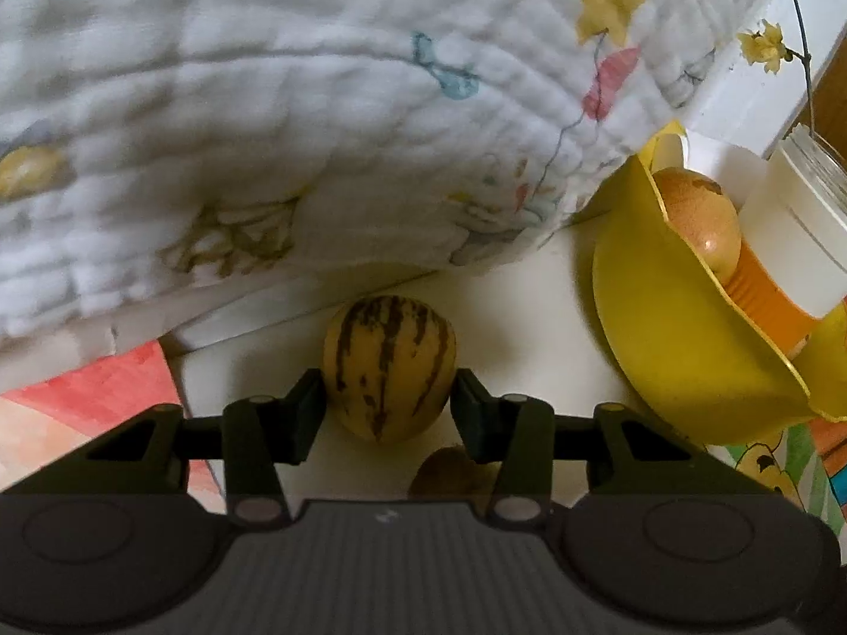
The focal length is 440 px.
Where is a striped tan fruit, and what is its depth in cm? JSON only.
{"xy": [388, 348], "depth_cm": 13.4}
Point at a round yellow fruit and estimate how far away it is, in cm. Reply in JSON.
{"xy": [699, 211], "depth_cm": 15.6}
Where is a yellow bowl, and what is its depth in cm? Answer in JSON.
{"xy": [682, 343], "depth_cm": 15.8}
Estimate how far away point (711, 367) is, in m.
0.148
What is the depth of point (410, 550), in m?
0.049
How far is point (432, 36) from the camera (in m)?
0.071
